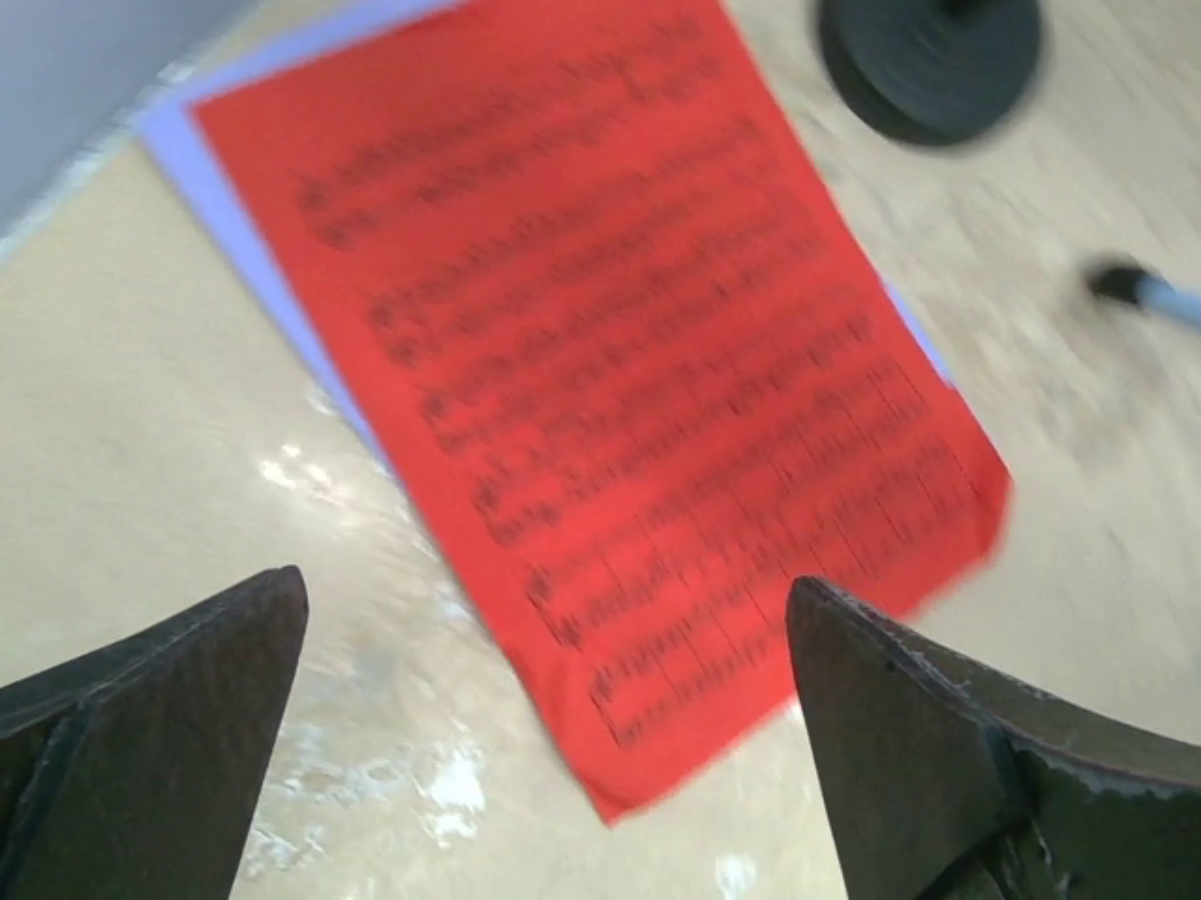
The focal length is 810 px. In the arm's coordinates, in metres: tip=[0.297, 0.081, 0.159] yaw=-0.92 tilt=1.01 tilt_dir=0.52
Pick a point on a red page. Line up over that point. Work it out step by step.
Red page: at (676, 432)
Spot straight below the gripper: (475, 583)
Gap right in the picture: about 0.076 m
Gap up in the picture: about 0.058 m
Picture right, in the arm's axes = (cos(yaw), sin(yaw)) = (cos(-0.92), sin(-0.92)) = (0.606, -0.796)
Picture up, in the arm's axes = (-sin(yaw), cos(yaw)) = (0.796, 0.606)
Move = gap right * picture right + gap up * picture up = 0.076 * (0.606, -0.796) + 0.058 * (0.796, 0.606) = (0.092, -0.025) m
Goal = tip + move = (0.297, 0.081) + (0.092, -0.025) = (0.389, 0.056) m
Distance to move = sqrt(0.092^2 + (-0.025)^2) = 0.095 m
Already lined up (within 0.02 m)? 0.095 >= 0.02, so no
